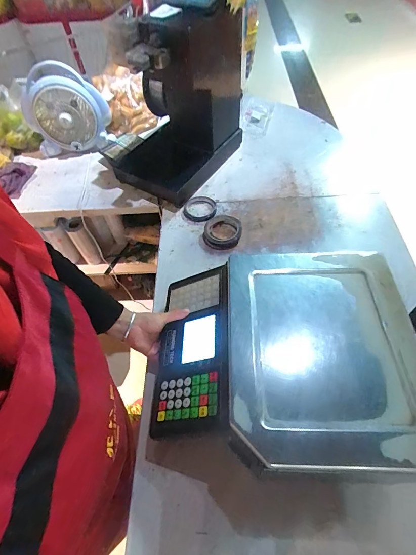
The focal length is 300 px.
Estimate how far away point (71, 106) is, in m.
0.94
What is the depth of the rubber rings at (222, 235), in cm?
81.3
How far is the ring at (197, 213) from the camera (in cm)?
87.6
